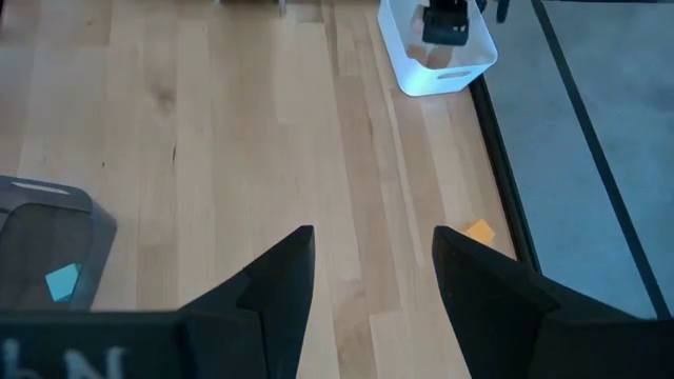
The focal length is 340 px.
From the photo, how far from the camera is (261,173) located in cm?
48.2

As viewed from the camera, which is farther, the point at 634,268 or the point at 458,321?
the point at 634,268

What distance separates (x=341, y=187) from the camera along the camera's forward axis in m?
0.50

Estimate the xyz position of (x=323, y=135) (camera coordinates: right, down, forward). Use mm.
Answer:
(-17, -83, 517)

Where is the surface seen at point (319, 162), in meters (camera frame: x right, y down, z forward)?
(-0.023, -0.040, 0.503)

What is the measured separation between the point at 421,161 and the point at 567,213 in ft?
4.52

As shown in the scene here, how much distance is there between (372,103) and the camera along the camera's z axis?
1.802 feet

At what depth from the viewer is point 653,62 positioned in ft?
6.35

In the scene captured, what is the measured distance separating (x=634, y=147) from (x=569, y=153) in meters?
0.40

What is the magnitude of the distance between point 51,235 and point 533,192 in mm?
1691

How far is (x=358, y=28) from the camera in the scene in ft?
1.93

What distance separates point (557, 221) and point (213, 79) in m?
1.59

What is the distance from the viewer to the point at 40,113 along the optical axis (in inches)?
17.88

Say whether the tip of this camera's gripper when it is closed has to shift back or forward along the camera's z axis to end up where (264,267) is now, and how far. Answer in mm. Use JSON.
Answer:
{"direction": "back", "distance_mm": 33}

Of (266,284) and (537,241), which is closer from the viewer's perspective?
(266,284)

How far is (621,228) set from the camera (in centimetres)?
157.0

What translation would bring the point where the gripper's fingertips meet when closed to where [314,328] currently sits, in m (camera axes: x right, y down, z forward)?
(-0.037, 0.160, 0.324)

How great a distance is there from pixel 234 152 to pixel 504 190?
0.42 meters

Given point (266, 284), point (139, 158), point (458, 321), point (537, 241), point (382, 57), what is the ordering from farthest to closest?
point (537, 241) > point (382, 57) > point (139, 158) > point (458, 321) > point (266, 284)

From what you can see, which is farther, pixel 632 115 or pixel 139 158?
pixel 632 115

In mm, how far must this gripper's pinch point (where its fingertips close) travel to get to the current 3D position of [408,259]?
393

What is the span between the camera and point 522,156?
5.224 ft

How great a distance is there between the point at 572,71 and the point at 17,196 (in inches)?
89.44

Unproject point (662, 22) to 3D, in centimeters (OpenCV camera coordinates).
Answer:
(199.2, -101.4, 205.3)

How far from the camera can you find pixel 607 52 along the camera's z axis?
6.241ft

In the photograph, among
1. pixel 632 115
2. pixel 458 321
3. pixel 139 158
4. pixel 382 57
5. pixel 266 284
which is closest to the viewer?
pixel 266 284

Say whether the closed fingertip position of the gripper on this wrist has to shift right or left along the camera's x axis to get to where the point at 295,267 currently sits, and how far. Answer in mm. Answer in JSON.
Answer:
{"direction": "left", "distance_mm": 20}
